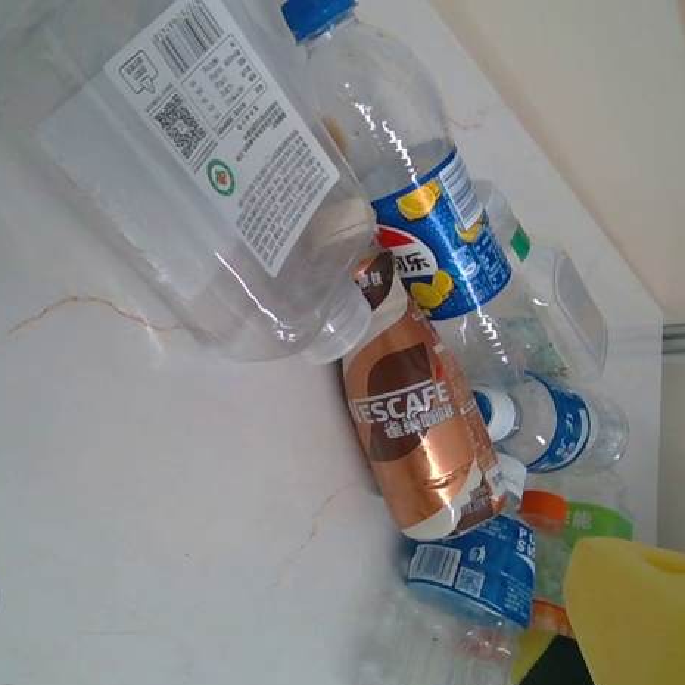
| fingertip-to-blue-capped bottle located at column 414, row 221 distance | 8.7 inches. |
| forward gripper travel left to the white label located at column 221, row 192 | 4.9 inches. |
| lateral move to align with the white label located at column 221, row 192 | Left by 0.7 inches. |
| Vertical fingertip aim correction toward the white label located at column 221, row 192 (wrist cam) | Up. |
